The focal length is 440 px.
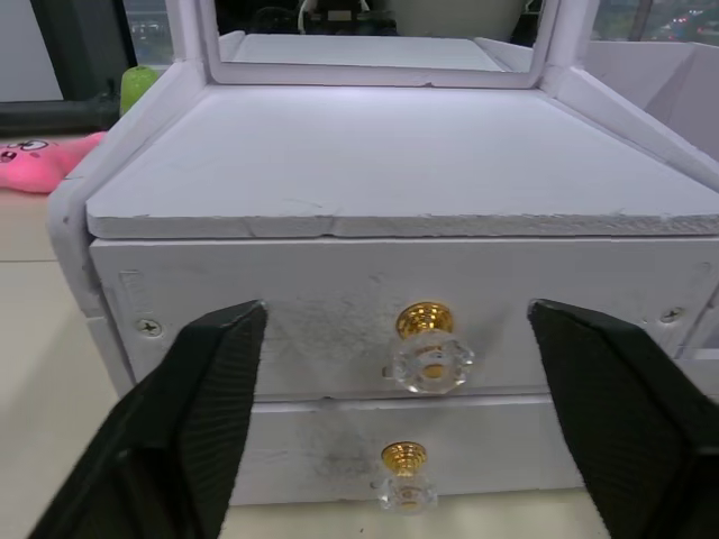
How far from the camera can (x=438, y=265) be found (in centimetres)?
10.0

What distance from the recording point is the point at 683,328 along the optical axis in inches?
4.61

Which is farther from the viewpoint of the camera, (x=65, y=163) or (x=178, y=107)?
(x=65, y=163)

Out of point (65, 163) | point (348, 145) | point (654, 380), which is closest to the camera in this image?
point (654, 380)

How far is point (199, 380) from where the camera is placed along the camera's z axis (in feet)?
0.214

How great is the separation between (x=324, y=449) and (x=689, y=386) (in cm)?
10.2

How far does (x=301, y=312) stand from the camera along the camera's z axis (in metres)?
0.105

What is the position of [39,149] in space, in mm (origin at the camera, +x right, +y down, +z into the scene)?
(-286, -107, 389)

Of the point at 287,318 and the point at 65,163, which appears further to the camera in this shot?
the point at 65,163

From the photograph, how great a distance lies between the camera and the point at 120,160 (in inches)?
4.70

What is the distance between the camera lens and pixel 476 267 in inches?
3.95

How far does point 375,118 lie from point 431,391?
98 millimetres

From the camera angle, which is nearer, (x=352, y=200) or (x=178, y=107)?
(x=352, y=200)

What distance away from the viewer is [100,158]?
0.365 feet

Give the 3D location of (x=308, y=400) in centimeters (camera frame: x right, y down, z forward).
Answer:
(-1.5, 3.7, 12.5)

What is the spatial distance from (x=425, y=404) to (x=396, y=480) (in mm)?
32

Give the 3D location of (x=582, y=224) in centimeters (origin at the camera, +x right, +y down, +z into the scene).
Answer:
(4.9, -1.0, 9.7)

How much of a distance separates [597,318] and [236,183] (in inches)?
3.38

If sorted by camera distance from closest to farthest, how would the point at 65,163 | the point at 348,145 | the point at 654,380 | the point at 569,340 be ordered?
the point at 654,380 < the point at 569,340 < the point at 348,145 < the point at 65,163

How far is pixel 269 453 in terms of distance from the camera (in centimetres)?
13.5

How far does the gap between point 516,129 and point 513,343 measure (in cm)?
7.5

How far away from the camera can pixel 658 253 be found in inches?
4.01
